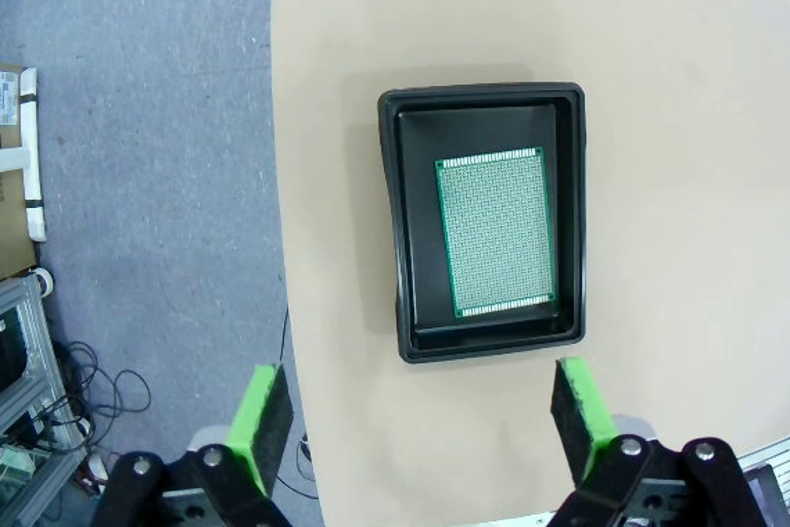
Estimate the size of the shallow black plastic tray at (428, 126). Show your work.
Real size ≈ 18.9 cm
Opposite edges: (479, 85), (499, 353)
Size in the image = √((499 − 479)² + (353 − 85)²) = 269 px
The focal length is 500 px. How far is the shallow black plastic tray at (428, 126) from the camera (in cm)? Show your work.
Depth = focal length × real size / size in the image = 500 × 18.9 / 269 = 35.1 cm
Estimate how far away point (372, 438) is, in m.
0.39
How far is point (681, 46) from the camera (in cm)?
35.5
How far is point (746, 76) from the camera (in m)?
0.37
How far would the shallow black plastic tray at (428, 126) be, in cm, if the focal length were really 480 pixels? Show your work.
Depth = focal length × real size / size in the image = 480 × 18.9 / 269 = 33.7 cm
